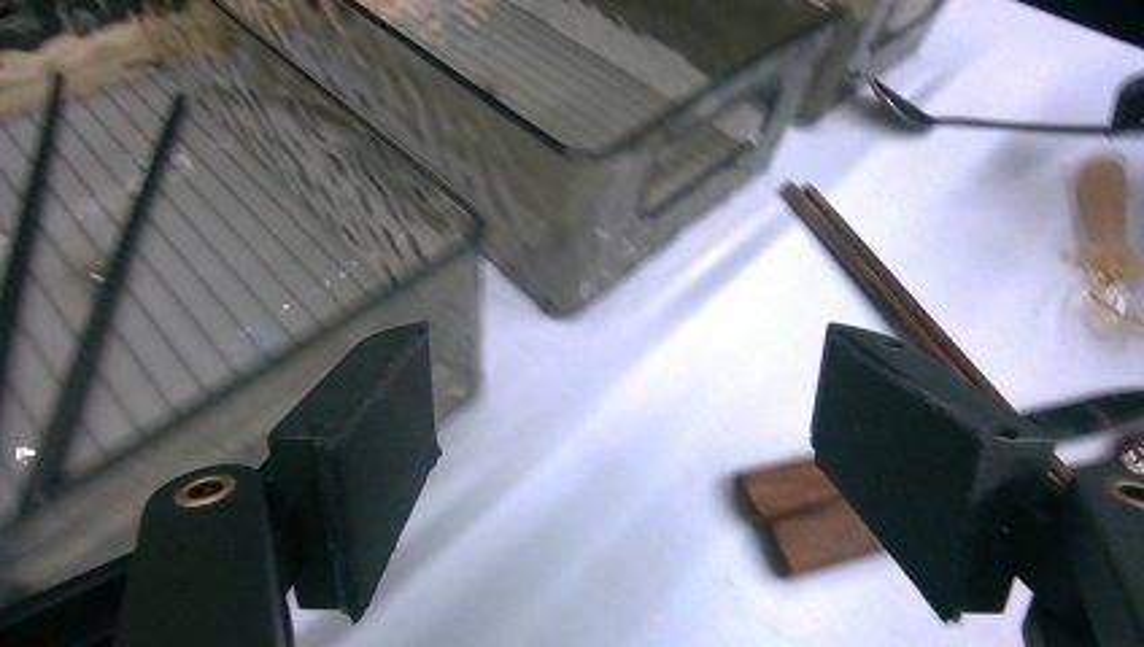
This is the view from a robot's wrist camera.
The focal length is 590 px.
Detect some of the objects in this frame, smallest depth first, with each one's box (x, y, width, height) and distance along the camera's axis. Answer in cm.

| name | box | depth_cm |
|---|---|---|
| brown wooden handle | [769, 499, 113, 78] | 17.4 |
| brown wooden handle | [742, 458, 100, 65] | 18.0 |
| black chopstick | [19, 94, 164, 421] | 18.3 |
| black chopstick | [0, 75, 65, 313] | 22.1 |
| gray transparent plastic bin | [0, 19, 480, 585] | 23.1 |
| brown wooden chopstick | [739, 183, 329, 391] | 26.8 |
| gray transparent plastic bin | [216, 0, 618, 315] | 29.0 |
| brown wooden handle | [1074, 156, 62, 127] | 29.2 |
| gray transparent plastic bin | [796, 0, 151, 124] | 29.2 |

